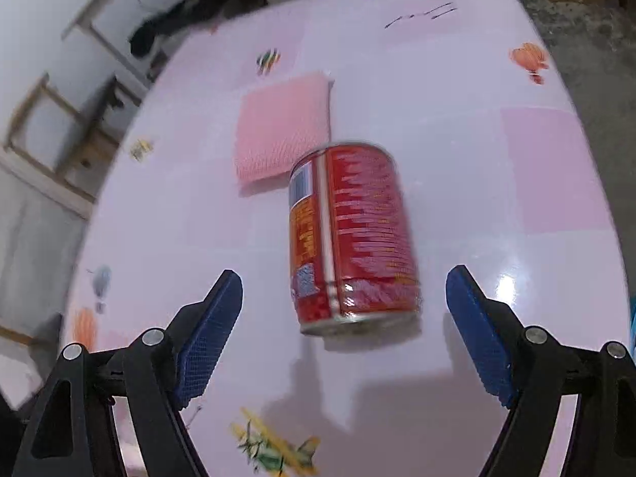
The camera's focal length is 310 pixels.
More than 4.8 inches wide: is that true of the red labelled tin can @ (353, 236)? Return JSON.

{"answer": false}

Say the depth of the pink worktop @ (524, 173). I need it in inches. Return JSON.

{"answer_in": 7.2}

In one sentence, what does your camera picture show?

It shows a gripper with its fingers open in front of a red can on a patterned pink and white table.

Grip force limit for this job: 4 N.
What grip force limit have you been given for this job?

The grip force limit for this job is 4 N.

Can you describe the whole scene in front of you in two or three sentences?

A red can stands on a shiny white and pink tabletop decorated with small colourful pictures, with a pink square pad just behind it. Two black gripper fingers with blue pads reach in from the left and right. Part of a wooden chair and a grey floor can be seen, blurred, in the background.

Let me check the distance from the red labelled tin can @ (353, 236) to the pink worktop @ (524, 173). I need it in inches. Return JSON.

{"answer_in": 5.0}

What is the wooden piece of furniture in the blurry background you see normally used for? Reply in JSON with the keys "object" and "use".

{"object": "chair", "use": "sitting on"}

